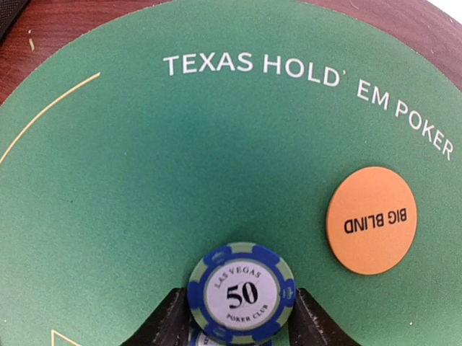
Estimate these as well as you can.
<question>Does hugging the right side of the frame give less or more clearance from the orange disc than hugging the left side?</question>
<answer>less</answer>
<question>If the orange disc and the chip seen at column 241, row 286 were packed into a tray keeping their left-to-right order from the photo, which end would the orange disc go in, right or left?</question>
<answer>right</answer>
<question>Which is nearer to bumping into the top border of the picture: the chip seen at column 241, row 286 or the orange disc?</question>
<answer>the orange disc</answer>
